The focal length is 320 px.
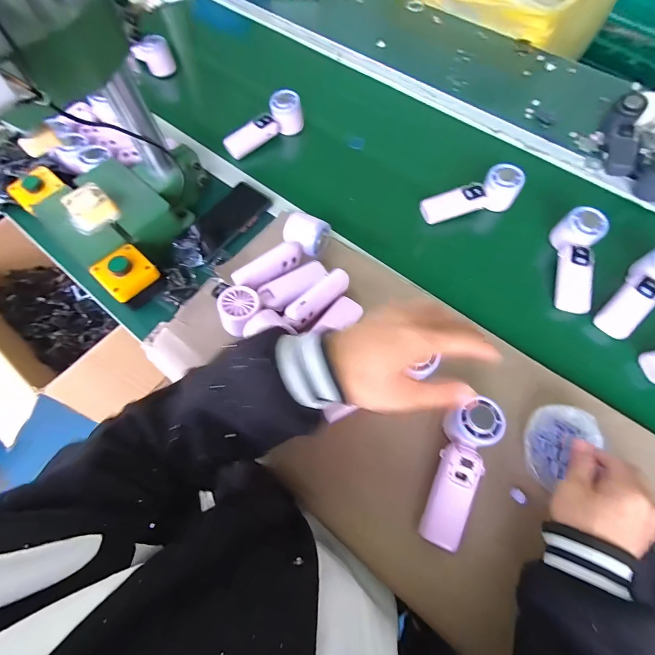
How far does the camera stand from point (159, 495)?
26.0 centimetres

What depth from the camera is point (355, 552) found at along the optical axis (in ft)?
1.286

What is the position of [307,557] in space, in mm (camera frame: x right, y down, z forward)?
(-18, 202, 285)

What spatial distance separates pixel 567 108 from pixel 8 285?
1.355 metres

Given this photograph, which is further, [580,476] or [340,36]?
[340,36]

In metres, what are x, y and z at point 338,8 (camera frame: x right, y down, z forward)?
(0.029, -0.807, 0.822)

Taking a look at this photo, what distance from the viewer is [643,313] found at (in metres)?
0.469

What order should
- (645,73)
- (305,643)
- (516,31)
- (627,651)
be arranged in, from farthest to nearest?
1. (645,73)
2. (516,31)
3. (627,651)
4. (305,643)

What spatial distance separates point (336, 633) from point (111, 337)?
2.165 feet

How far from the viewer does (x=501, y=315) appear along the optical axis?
0.632m

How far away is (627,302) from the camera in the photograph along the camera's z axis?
47.5 cm

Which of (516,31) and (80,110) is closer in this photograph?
(80,110)

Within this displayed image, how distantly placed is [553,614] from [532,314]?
0.446 meters

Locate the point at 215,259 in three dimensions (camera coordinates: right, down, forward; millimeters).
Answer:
(-180, -110, 523)

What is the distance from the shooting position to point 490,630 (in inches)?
12.69

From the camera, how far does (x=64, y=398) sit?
2.175 feet

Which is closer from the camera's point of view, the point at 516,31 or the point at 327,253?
the point at 327,253

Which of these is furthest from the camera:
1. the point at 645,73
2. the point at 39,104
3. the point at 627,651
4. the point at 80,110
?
the point at 645,73

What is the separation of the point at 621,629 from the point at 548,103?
0.854 m

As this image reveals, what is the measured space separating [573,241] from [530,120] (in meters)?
0.323

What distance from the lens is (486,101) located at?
0.682 m

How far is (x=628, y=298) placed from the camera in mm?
476
